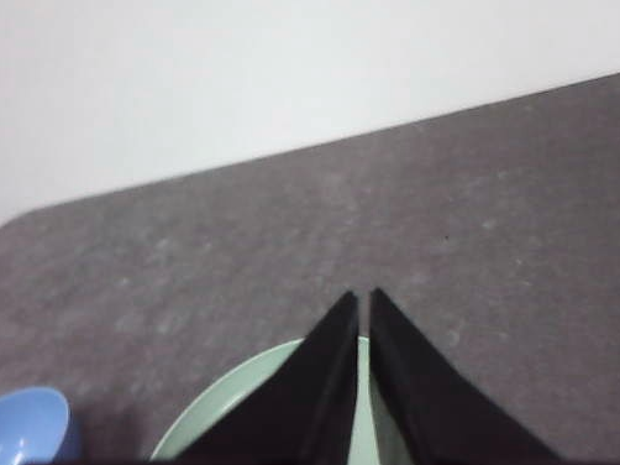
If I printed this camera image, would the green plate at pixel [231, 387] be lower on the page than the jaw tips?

yes

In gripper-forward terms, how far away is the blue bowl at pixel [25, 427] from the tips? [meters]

0.231

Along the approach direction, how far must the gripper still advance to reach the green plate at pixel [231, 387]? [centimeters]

22.8

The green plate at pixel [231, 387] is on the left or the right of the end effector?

left

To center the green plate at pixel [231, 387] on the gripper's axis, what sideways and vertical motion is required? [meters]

left 0.097, then down 0.227

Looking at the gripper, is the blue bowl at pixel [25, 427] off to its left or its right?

left

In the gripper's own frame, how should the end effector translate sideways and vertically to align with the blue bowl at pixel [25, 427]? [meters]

left 0.262, then down 0.269

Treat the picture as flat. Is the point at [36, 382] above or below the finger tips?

below

